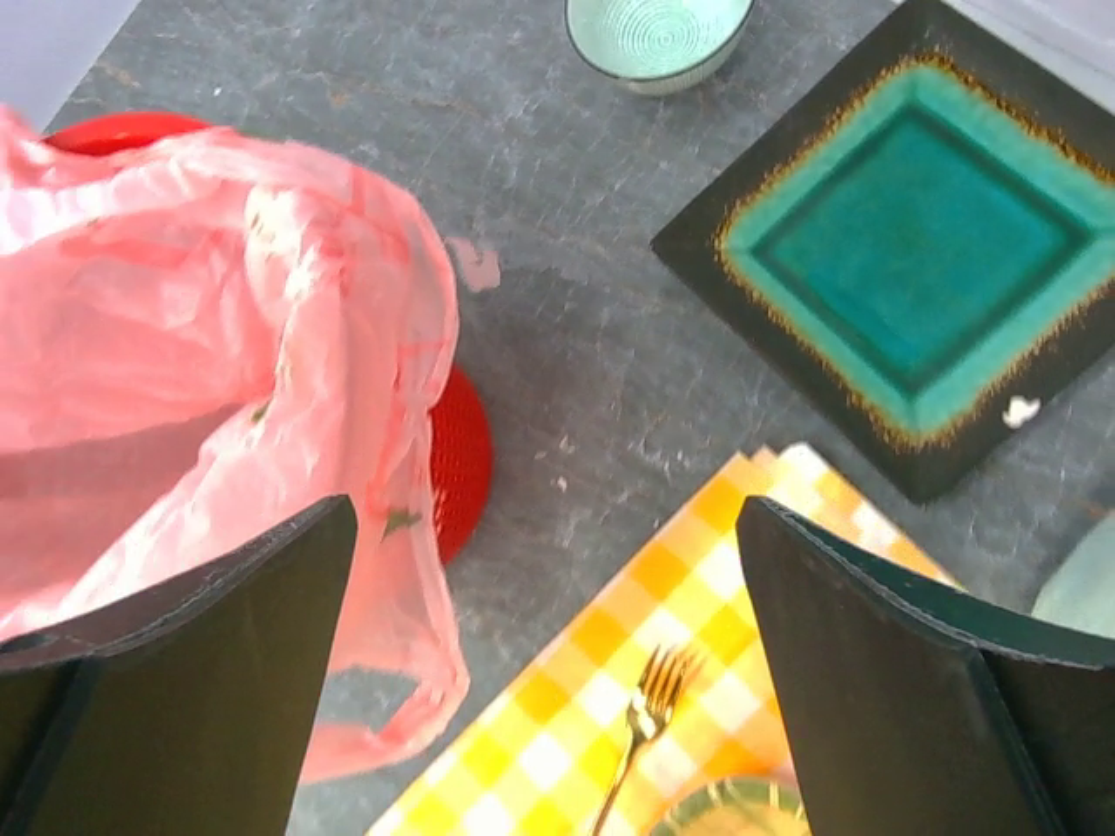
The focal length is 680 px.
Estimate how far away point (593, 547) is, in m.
0.414
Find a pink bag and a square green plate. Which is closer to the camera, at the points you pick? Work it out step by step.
Pink bag: pixel (230, 303), depth ≈ 28.7 cm
Square green plate: pixel (908, 244), depth ≈ 37.3 cm
Comparison: 28.7 < 37.3
Closer: pink bag
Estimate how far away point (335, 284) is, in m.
0.222
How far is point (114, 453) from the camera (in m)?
0.301
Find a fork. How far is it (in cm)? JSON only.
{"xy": [655, 695], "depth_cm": 38.5}
